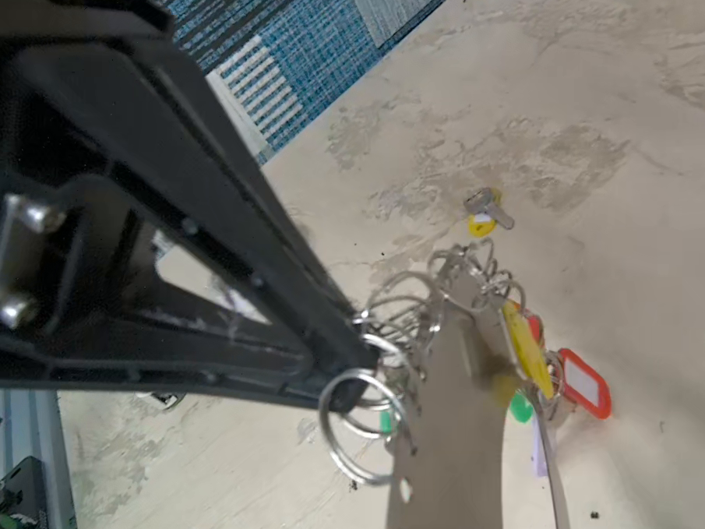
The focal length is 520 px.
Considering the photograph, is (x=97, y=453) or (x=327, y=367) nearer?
(x=327, y=367)

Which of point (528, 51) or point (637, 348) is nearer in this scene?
point (637, 348)

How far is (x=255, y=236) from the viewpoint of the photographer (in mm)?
104

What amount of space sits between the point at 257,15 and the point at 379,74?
16.6 cm

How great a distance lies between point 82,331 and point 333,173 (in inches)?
18.82

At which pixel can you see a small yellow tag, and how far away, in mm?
(481, 223), 400 mm

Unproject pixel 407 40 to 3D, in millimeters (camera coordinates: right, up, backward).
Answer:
(78, 279, -712)

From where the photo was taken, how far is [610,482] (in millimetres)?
236

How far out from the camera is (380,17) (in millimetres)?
774

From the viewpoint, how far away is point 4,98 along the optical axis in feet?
0.296

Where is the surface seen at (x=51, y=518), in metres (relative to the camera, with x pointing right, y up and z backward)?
(-0.237, -0.192, -0.453)

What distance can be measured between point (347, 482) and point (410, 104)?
40.3 cm

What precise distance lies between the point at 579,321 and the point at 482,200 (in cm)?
14.1

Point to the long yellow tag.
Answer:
(523, 345)

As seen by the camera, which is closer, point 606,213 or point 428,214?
point 606,213

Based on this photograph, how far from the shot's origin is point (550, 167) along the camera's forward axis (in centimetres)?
40.3

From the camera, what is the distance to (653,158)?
35.0cm

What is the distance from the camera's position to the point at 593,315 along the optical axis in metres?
0.298

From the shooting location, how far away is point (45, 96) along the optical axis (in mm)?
88
